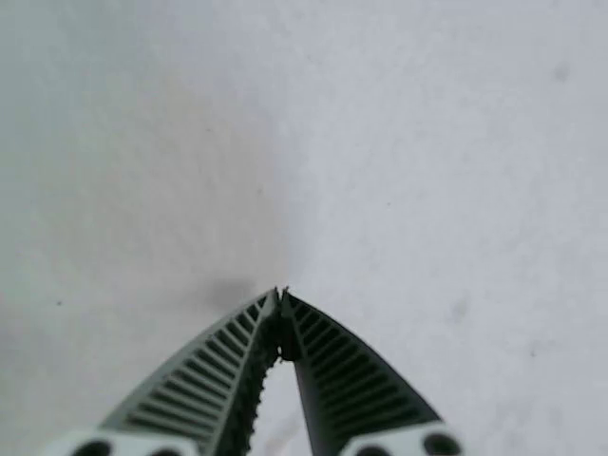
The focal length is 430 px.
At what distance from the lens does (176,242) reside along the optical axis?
0.410 ft

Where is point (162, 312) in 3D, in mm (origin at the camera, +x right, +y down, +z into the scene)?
(-38, 26, 127)

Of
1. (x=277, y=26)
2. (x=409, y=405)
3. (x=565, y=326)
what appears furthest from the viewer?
(x=565, y=326)

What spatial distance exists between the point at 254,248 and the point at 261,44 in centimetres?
5.7

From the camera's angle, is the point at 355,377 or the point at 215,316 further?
the point at 215,316

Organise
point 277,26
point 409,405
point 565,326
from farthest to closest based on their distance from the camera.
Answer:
point 565,326 > point 277,26 > point 409,405

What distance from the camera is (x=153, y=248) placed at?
12.5cm

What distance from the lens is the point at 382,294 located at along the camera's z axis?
0.13 m

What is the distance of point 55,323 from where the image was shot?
126mm

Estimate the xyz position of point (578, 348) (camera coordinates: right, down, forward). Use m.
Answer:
(0.091, 0.040, 0.139)

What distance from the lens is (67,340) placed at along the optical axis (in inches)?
5.02

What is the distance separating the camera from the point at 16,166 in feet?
0.39

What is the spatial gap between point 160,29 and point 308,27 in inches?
1.56

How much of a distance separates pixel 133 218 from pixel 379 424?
84 mm

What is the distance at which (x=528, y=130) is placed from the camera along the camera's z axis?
12.8 centimetres

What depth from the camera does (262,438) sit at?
0.13 m

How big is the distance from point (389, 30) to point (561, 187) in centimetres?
7.0

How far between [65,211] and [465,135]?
0.12m

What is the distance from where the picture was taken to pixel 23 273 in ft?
0.40

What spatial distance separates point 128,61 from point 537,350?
5.84 inches

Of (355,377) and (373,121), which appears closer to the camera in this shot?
(355,377)

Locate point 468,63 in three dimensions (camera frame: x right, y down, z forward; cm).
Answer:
(5.0, -4.5, 12.3)

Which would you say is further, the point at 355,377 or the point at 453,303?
the point at 453,303
